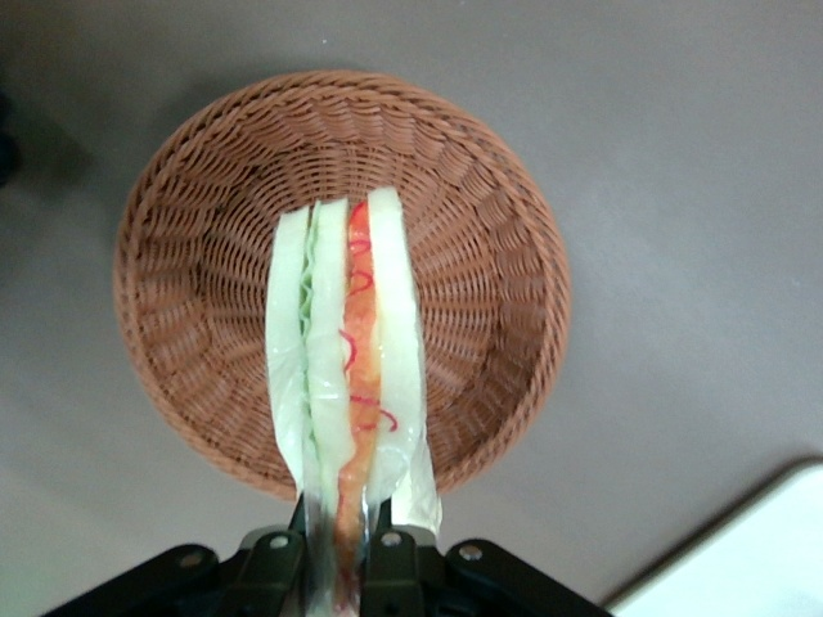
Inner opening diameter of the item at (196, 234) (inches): 10.5 in
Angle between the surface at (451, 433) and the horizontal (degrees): 61°
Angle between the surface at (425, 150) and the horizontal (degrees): 61°
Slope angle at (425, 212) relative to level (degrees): 5°
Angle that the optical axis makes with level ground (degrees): 73°
